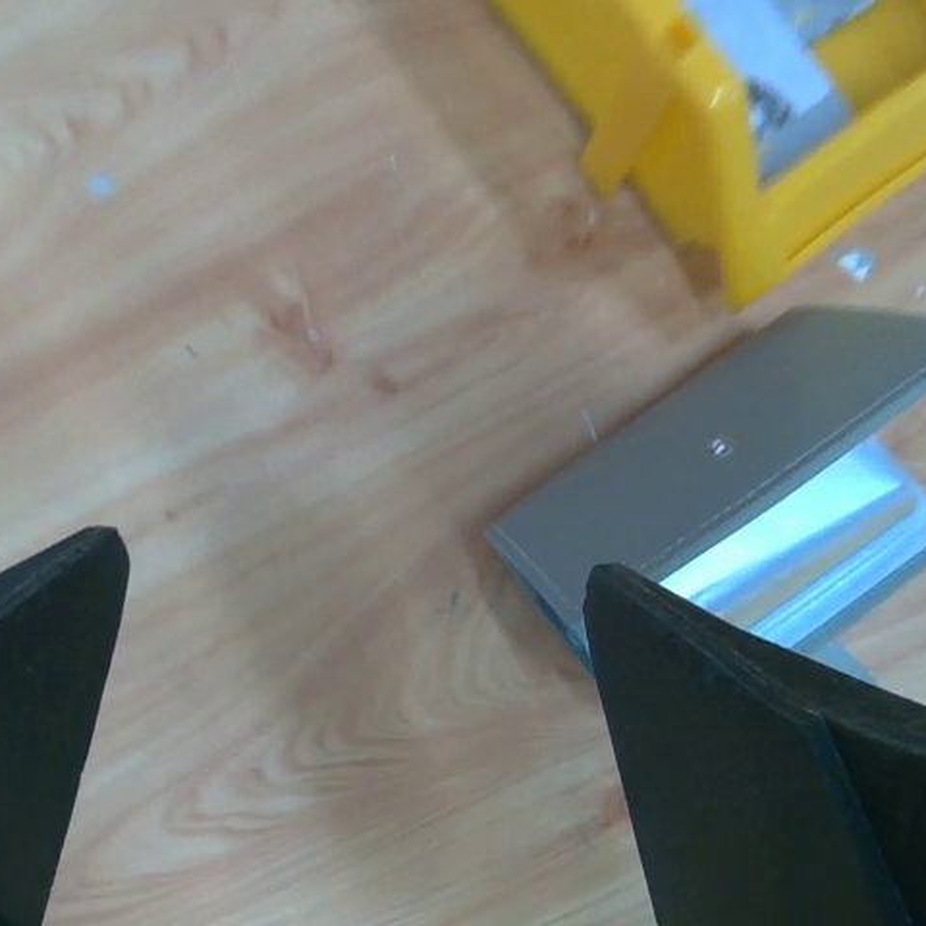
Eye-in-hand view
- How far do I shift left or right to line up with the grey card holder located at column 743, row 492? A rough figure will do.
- 0.09 m right or so.
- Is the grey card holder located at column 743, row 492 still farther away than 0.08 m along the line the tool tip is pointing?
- No
